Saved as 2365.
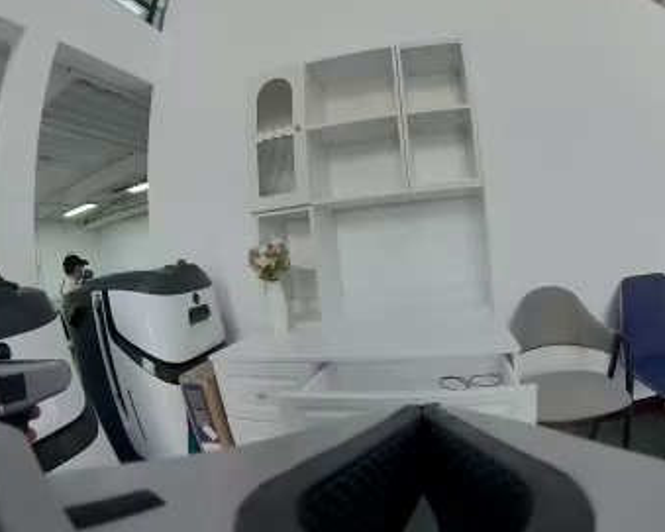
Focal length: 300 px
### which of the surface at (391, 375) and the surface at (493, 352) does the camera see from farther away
The surface at (391, 375)

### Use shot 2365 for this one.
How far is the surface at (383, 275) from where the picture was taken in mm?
1400mm

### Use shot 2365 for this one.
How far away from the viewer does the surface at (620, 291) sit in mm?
955mm

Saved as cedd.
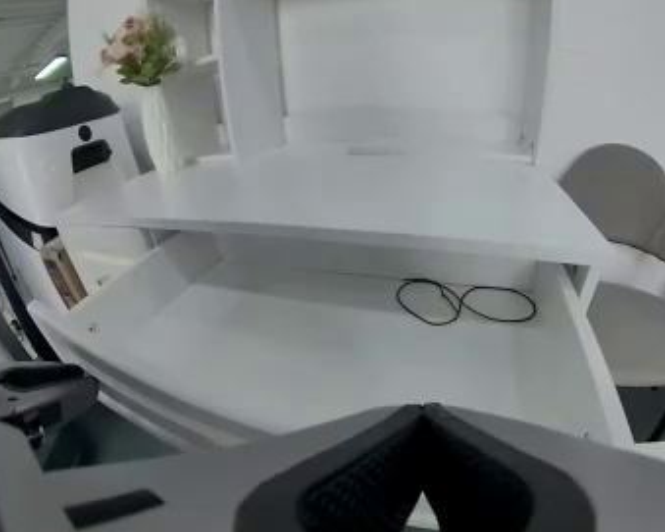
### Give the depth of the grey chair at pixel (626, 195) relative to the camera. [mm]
527mm

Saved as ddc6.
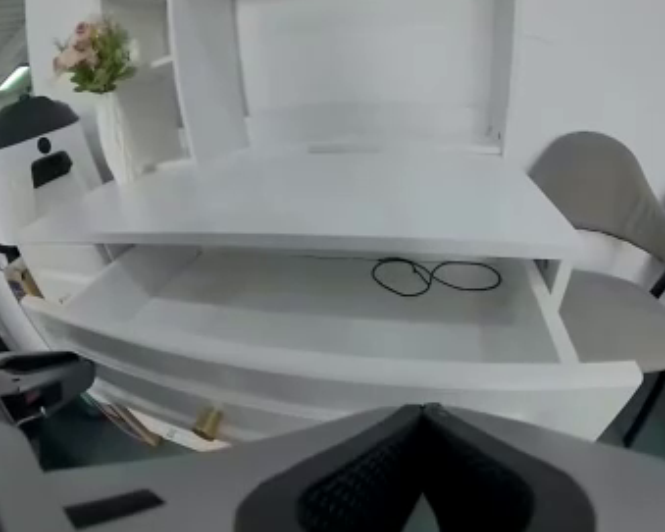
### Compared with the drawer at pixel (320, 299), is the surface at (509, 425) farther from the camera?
No

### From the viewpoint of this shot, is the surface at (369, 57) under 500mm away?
No

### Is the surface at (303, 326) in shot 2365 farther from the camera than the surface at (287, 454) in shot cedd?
Yes

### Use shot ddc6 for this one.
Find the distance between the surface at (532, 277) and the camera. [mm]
249mm

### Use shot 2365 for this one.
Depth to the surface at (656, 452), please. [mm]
690mm

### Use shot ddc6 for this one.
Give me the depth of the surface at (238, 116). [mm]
822mm

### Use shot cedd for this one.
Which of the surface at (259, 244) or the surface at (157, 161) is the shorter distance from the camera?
The surface at (259, 244)

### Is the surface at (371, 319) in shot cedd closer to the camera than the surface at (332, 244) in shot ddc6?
No

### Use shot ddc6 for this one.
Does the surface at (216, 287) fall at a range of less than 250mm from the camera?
No

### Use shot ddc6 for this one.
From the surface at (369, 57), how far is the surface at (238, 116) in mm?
398mm

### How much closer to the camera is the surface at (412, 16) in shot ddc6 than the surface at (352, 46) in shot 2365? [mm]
747mm

